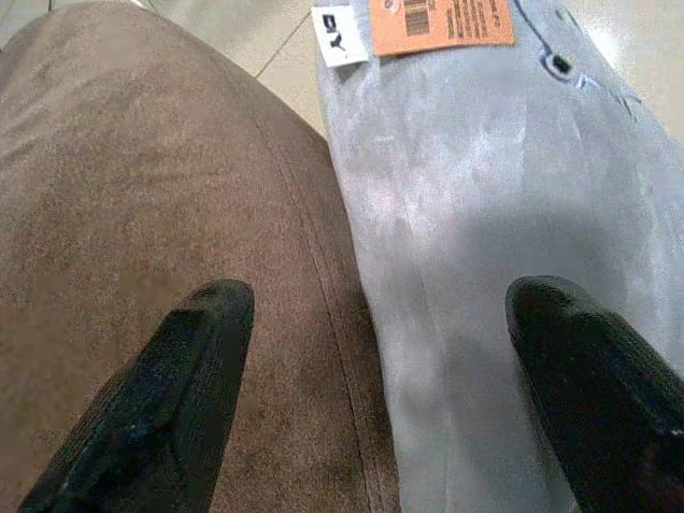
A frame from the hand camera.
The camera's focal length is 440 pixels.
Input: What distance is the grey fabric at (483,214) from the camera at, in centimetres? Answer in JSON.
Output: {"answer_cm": 12.2}
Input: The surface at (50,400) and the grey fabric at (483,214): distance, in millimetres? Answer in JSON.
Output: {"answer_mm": 171}
